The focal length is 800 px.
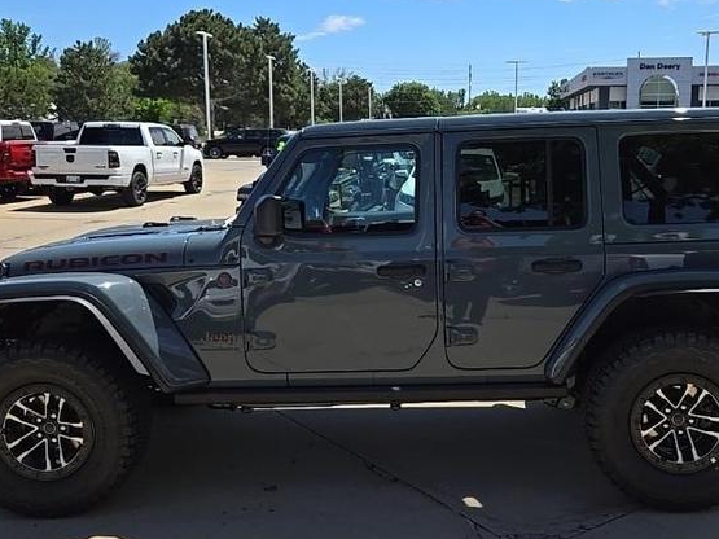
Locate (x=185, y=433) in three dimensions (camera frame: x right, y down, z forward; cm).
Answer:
(-107, 102, 521)

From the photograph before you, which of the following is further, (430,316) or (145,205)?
(145,205)

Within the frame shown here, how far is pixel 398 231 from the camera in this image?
12.7 feet

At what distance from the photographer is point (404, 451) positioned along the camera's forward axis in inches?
186

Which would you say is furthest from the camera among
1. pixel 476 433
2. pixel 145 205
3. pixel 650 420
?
pixel 145 205

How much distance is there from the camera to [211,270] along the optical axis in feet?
12.9

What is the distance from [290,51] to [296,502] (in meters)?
75.1

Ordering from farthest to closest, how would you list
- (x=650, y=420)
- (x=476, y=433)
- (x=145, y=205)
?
1. (x=145, y=205)
2. (x=476, y=433)
3. (x=650, y=420)

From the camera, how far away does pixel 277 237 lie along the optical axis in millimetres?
3884

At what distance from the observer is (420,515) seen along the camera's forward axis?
392 cm

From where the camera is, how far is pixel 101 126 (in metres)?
20.0

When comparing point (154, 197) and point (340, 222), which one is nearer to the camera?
point (340, 222)

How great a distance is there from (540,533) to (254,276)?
70.2 inches

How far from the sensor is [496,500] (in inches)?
159

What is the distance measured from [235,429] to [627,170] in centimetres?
293

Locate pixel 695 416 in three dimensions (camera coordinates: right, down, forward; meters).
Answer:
(1.59, 0.70, 3.73)

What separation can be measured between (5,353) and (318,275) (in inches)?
60.0

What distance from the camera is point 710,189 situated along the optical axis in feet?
12.3

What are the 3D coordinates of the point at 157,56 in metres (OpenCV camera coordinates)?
(-16.14, -17.18, 65.71)

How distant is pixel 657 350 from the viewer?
367 cm

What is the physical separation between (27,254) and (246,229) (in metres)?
1.19

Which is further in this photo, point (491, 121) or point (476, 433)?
point (476, 433)

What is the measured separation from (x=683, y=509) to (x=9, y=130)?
21.1 m
